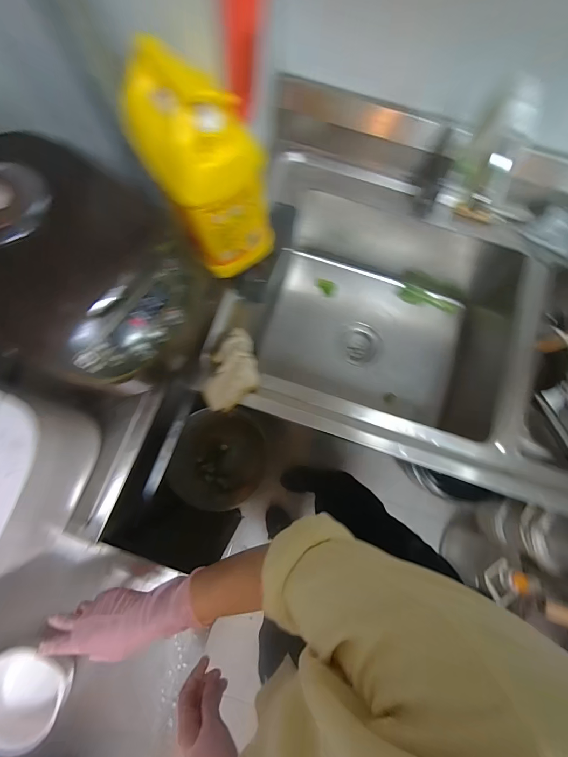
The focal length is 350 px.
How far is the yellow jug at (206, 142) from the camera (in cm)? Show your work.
Opposite edges: (134, 40), (268, 255)
True size ≈ 37.4 cm
Size in pixels = √((268 - 134)² + (255 - 40)²) = 253 px
Distance = focal length × true size / size in pixels = 350 × 37.4 / 253 = 51.7 cm
